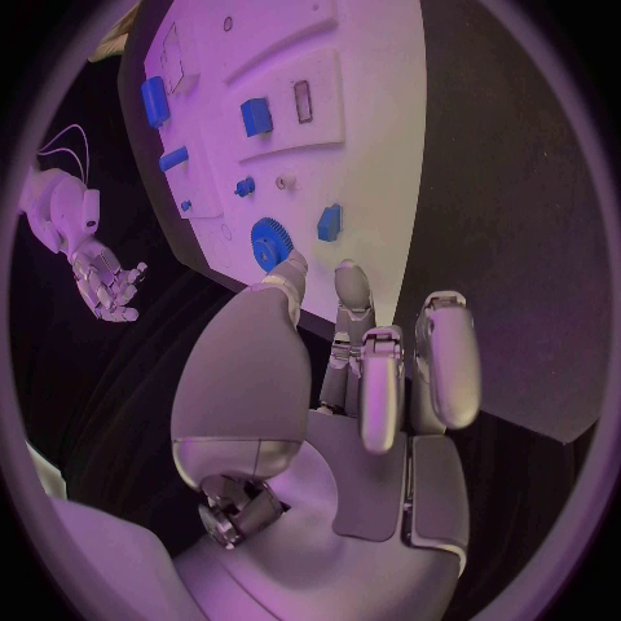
Comparing the blue gear near (271,241) with the small blue block near (331,223), the nearer to the camera is the small blue block.
Looking at pixel (192,260) and pixel (399,144), the one further back is pixel (192,260).
Pixel (397,163) sits 92 millimetres from the camera.
As the crow flies, the small blue block near (331,223) to the blue gear near (271,241) is 81 millimetres.
Pixel (166,307) sits deeper in the scene than pixel (318,154), by 681 millimetres.
